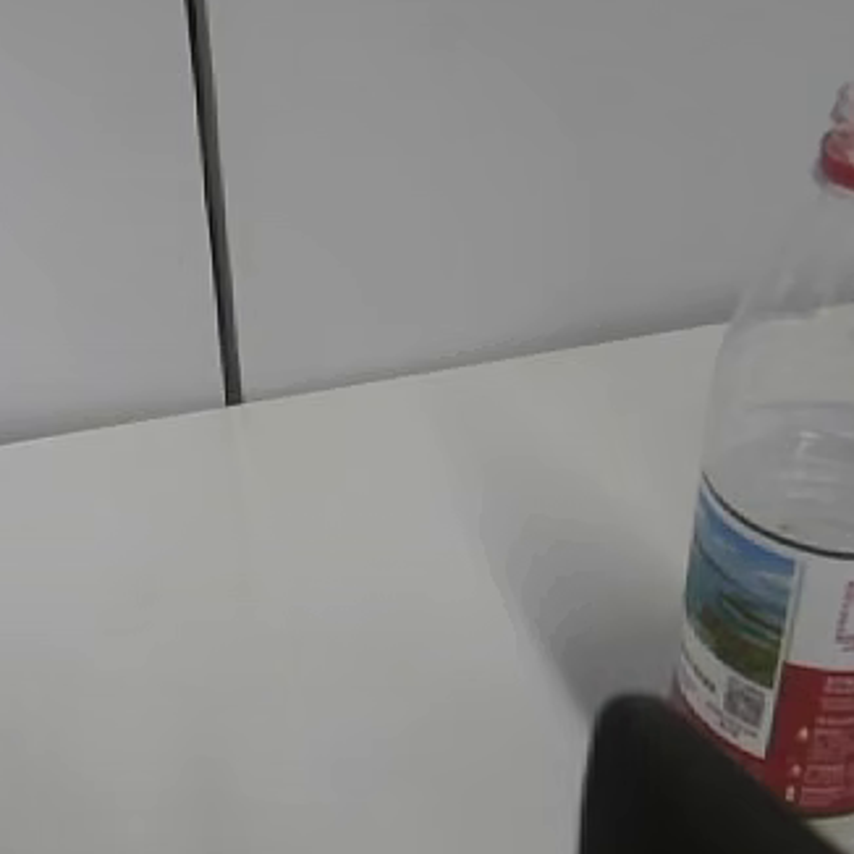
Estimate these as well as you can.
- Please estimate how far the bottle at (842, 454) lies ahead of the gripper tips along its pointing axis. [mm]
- 165 millimetres
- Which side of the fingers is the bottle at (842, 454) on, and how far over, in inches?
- 4.9 inches right
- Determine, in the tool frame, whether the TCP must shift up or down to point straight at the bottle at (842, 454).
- down
